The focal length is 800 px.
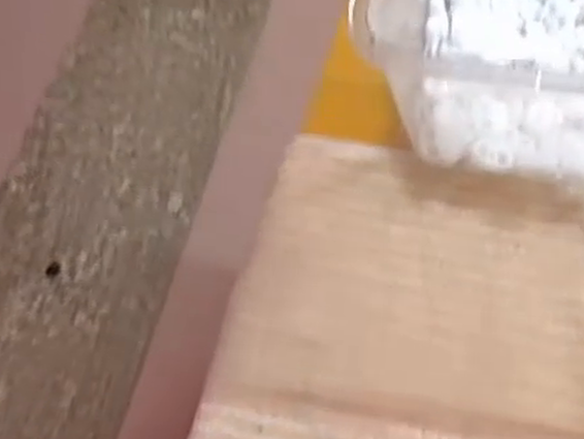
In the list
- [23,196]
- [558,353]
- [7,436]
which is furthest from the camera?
[23,196]

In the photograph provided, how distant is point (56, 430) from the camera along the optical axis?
0.917 metres

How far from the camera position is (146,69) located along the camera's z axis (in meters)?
1.105

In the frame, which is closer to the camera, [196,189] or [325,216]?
[325,216]

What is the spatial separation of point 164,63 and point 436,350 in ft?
2.631

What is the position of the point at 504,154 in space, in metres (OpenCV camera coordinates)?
(0.108, -0.033, 0.395)

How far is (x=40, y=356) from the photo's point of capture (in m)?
0.954

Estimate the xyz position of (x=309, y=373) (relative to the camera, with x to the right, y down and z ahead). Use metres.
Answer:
(0.009, 0.072, 0.390)

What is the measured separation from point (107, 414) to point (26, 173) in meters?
0.328

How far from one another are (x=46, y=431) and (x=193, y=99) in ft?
1.388

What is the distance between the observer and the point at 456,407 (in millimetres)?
379

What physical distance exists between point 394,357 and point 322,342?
0.035m

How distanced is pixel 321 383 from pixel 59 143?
760 mm

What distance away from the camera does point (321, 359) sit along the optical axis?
391 millimetres

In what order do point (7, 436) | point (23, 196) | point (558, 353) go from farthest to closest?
point (23, 196) → point (7, 436) → point (558, 353)

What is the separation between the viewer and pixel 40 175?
1.059 m

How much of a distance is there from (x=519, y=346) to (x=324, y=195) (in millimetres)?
123

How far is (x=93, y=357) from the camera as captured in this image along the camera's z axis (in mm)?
945

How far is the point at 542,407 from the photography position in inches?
14.65

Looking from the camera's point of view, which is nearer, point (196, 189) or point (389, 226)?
point (389, 226)

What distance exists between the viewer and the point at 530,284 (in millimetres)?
394

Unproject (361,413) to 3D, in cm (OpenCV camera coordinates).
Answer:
(3.4, 8.9, 38.2)

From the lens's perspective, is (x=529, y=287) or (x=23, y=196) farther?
(x=23, y=196)
